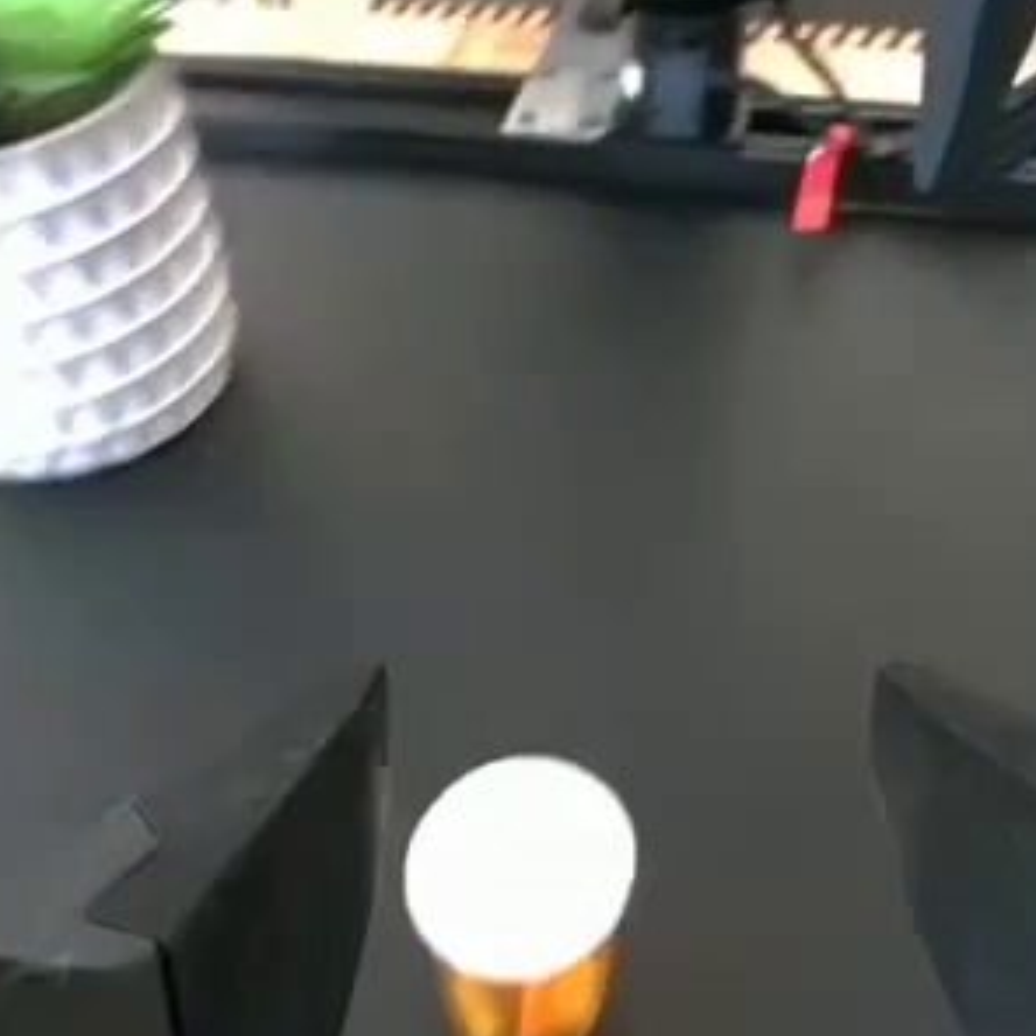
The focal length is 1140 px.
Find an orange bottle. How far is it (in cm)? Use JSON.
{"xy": [523, 897], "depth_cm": 22.3}
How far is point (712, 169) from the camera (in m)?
0.53
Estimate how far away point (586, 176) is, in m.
0.55
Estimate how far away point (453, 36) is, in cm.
65.9
